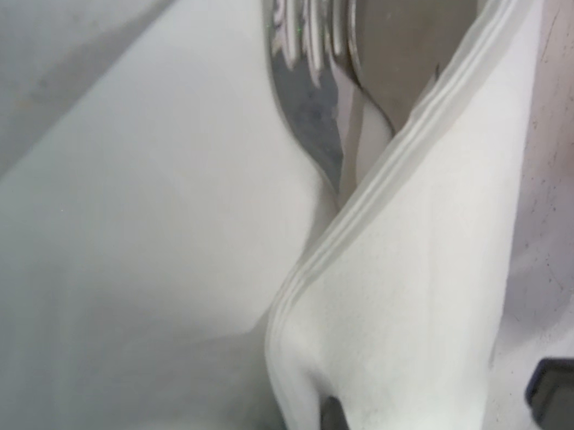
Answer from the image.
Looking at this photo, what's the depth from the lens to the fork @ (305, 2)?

~7.3cm

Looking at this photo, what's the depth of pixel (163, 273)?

~7.0cm

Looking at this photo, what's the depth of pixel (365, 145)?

~8.5cm

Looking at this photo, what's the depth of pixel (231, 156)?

~7.1cm

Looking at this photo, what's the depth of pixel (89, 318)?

~6.5cm

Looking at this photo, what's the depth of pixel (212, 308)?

~7.7cm

